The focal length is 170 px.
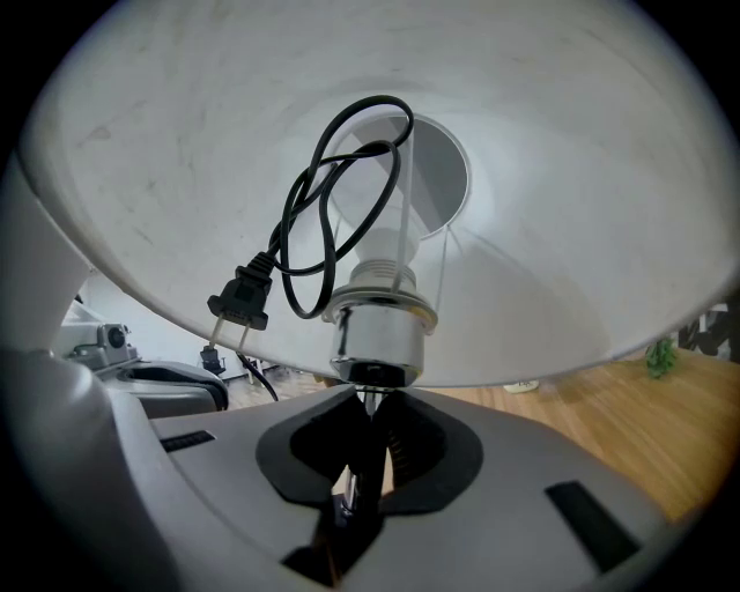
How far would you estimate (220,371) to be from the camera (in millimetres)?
3966

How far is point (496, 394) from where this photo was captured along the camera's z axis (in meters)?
0.51

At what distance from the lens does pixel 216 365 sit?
156.00 inches

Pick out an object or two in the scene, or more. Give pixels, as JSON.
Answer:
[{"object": "plug", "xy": [237, 303]}, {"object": "chrome socket", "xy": [376, 342]}, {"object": "thin stem", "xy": [368, 400]}]
